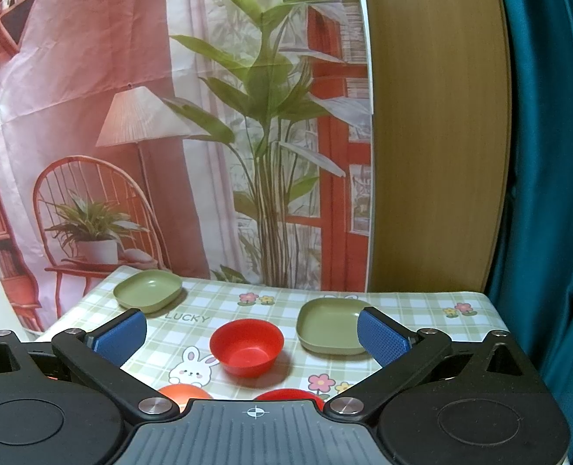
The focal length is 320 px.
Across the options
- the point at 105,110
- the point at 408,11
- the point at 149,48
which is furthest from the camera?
the point at 105,110

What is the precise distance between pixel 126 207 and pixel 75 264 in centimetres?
31.4

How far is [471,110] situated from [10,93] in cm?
116.7

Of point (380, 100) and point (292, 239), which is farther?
point (292, 239)

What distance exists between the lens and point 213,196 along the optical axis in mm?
724

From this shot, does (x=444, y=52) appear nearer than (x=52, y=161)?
Yes

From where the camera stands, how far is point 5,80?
0.590m

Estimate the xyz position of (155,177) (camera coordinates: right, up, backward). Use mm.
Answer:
(-304, 130, -711)

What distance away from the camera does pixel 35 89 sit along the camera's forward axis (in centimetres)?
60.7

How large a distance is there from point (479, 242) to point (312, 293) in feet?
1.356

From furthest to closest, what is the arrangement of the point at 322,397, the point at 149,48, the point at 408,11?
the point at 149,48
the point at 408,11
the point at 322,397

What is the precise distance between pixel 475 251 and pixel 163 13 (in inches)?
34.48

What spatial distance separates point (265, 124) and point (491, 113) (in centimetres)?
49.0

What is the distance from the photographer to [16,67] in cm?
57.7

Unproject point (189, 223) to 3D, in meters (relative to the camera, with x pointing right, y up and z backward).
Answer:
(-0.234, 0.022, -0.766)

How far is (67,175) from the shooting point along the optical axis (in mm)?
712

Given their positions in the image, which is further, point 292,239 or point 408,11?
point 292,239

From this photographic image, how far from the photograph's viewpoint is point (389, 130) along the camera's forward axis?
0.623 meters

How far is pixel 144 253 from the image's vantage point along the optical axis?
0.830 meters

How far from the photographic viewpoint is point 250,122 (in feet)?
2.097

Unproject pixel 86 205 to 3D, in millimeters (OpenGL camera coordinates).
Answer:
(-532, 74, -757)

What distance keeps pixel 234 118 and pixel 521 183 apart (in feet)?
2.074

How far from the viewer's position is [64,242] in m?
0.816
